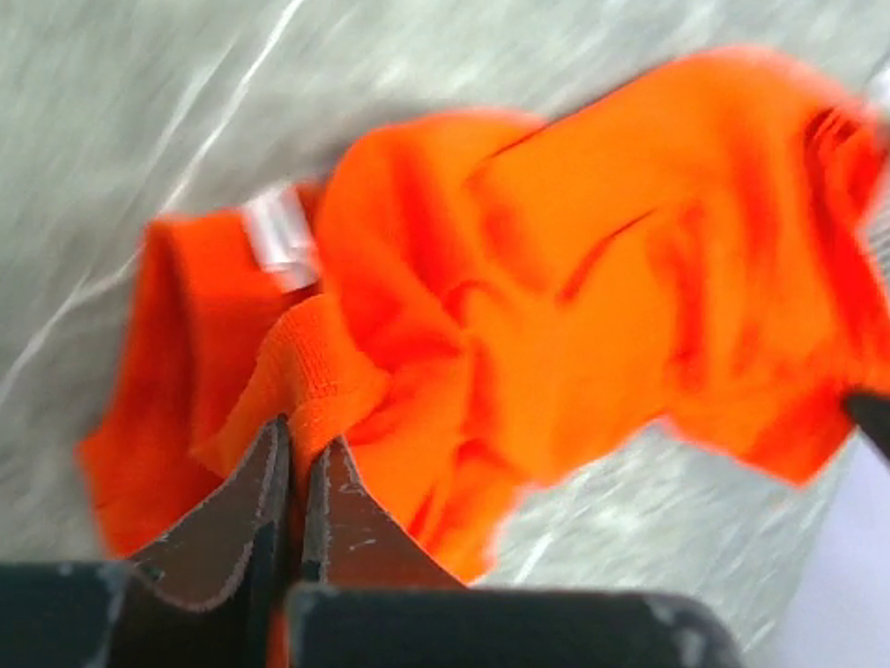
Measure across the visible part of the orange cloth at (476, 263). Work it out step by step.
Actual size ≈ 14.6 cm
Edges: (441, 116), (528, 483)
Size in pixels = √((528 - 441)² + (483 - 116)²) = 377 px
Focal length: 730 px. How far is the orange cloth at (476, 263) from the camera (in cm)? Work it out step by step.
Distance = focal length · actual size / size in pixels = 730 · 14.6 / 377 = 28.3 cm
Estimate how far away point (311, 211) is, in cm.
23.8
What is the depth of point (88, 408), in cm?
21.7
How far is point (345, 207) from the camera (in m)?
0.237
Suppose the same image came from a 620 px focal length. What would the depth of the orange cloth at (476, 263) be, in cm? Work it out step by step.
Distance = focal length · actual size / size in pixels = 620 · 14.6 / 377 = 24.0 cm
